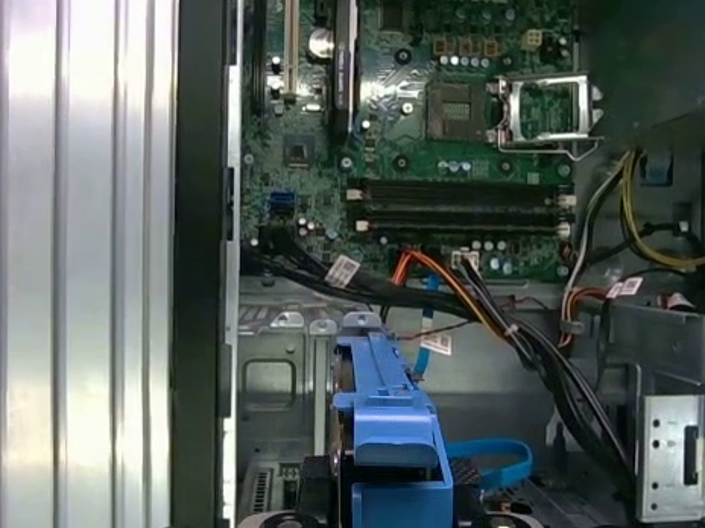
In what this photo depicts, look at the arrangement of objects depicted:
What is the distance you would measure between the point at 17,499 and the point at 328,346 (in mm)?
241

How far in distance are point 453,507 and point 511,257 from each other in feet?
1.048

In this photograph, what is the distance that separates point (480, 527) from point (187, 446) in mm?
170

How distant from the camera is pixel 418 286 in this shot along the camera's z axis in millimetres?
398

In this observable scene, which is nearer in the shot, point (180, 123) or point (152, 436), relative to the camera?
point (180, 123)

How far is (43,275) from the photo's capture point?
0.415m

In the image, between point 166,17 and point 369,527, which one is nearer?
point 369,527

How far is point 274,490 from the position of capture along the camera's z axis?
1.248 ft

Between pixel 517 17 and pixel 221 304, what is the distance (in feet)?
1.027

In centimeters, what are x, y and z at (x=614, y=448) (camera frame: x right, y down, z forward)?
(14.4, 10.1, 33.2)

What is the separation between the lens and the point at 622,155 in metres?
0.440

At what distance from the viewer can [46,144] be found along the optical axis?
1.362 feet

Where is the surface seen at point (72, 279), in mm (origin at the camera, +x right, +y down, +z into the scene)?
(-195, 11, 417)

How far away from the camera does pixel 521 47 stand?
1.402 feet

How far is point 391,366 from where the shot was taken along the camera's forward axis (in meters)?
0.187

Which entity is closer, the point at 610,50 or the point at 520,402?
the point at 610,50

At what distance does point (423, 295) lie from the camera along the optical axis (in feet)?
1.216
